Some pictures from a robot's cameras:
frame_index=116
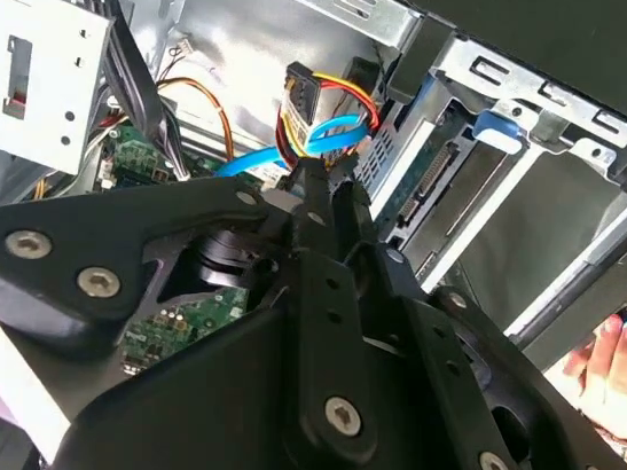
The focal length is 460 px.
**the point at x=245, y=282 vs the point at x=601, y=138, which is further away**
The point at x=601, y=138.

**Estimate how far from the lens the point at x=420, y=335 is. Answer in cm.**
9.1 centimeters.

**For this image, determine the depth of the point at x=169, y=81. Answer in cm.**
28.1 centimeters.

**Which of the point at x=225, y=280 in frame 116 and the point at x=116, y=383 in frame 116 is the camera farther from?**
The point at x=225, y=280 in frame 116.

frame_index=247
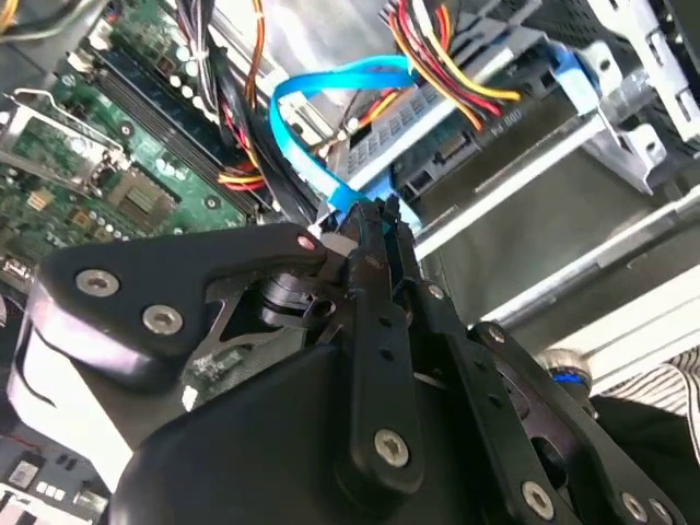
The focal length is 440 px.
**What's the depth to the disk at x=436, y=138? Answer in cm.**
16.9 centimeters.

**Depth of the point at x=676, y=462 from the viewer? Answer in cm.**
66.5 centimeters.

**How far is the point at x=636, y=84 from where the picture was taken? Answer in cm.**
15.0 centimeters.

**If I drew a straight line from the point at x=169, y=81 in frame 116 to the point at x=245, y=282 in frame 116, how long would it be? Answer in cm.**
21.5 centimeters.

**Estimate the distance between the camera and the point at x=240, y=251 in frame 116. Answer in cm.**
11.2 centimeters.

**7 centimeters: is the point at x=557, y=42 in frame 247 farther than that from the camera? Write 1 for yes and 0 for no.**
1

